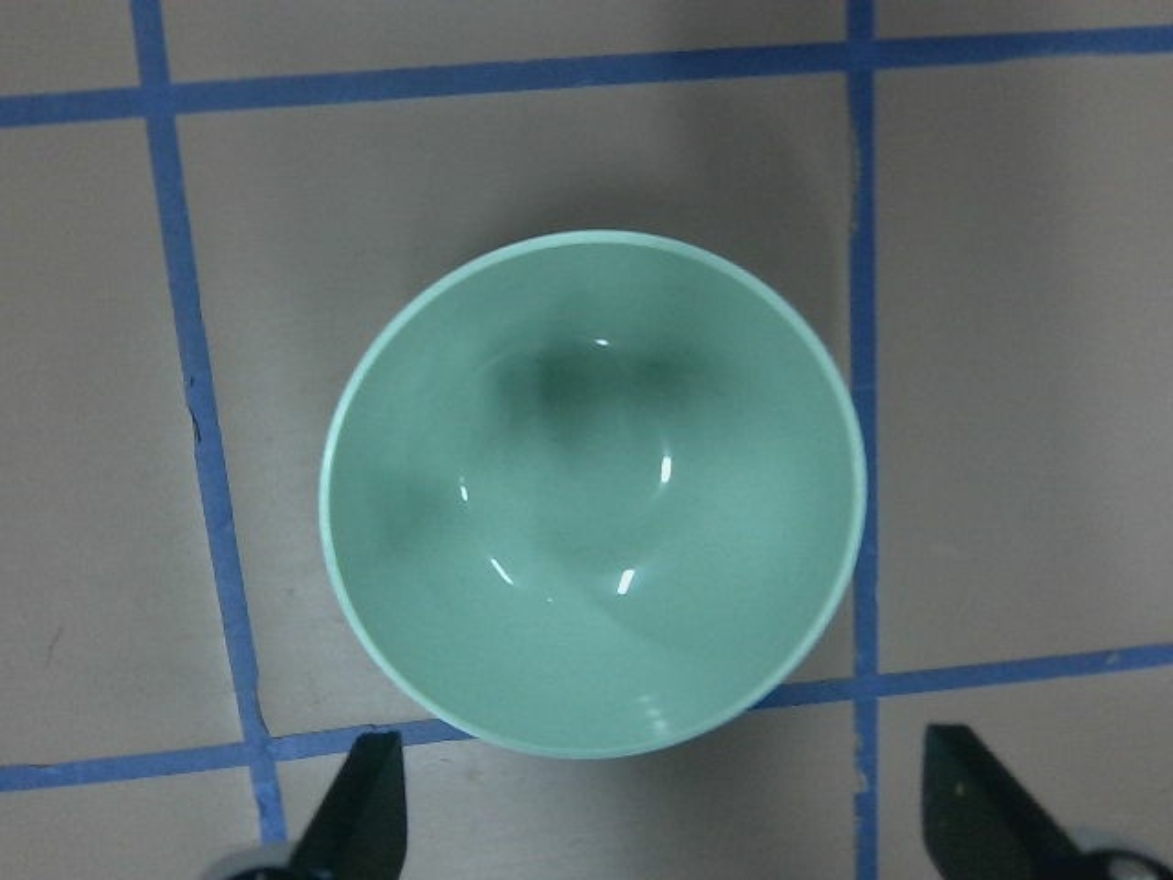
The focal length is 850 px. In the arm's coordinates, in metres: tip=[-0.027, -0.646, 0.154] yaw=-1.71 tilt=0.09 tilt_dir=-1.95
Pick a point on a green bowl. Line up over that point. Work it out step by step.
Green bowl: pixel (592, 472)
Going straight down, the gripper lands at: (593, 545)
Offset right in the picture ≈ 0.000 m
Offset up in the picture ≈ 0.027 m
Picture right, in the arm's axes = (cos(yaw), sin(yaw)) = (cos(-1.71), sin(-1.71)) = (-0.139, -0.990)
Picture up, in the arm's axes = (-sin(yaw), cos(yaw)) = (0.990, -0.139)
Move = offset right × picture right + offset up × picture up = 0.000 × (-0.139, -0.990) + 0.027 × (0.990, -0.139) = (0.027, -0.004) m
New position = tip + move = (-0.027, -0.646) + (0.027, -0.004) = (0.000, -0.650) m
Length of the move = √(0.027² + (-0.004)²) = 0.027 m
Lined up to begin with (within 0.02 m)? 0.027 ≥ 0.02, so no
